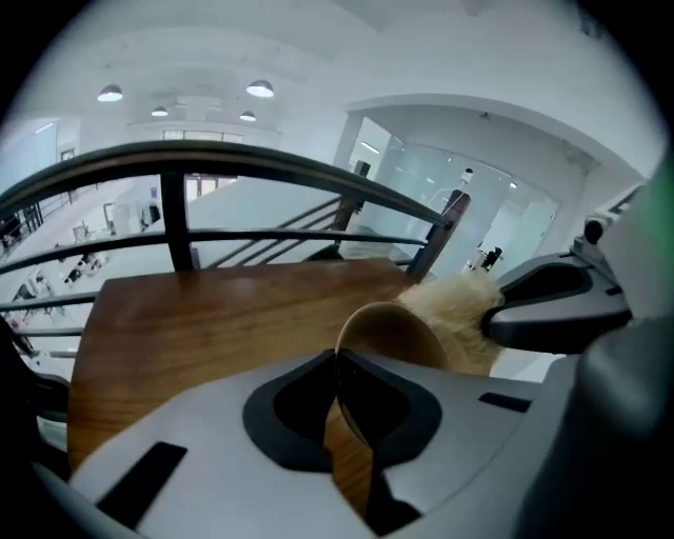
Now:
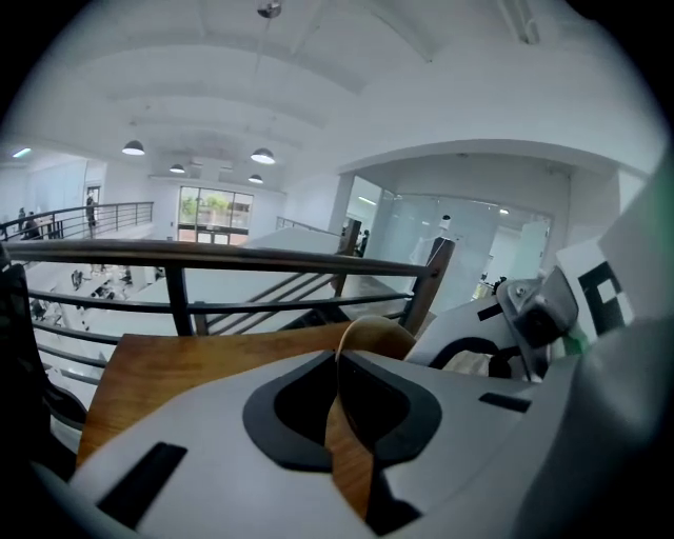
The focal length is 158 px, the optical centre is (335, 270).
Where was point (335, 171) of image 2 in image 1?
[343, 107]
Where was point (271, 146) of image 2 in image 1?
[270, 78]
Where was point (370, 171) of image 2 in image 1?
[382, 112]
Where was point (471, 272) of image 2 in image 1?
[469, 238]
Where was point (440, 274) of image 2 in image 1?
[452, 228]
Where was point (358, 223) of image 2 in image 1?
[367, 166]
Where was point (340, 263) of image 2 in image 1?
[374, 191]
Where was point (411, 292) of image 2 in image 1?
[425, 239]
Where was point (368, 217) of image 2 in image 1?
[372, 165]
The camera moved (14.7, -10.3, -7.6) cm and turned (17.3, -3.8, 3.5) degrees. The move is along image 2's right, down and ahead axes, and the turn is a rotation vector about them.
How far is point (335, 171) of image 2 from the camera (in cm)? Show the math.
Same point in image 1: (343, 107)
Lens distortion: too large to triangulate
Depth by eye: about 286.2 cm
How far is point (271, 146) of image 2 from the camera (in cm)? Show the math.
Same point in image 1: (270, 78)
Lens distortion: too large to triangulate
Depth by eye: about 379.8 cm
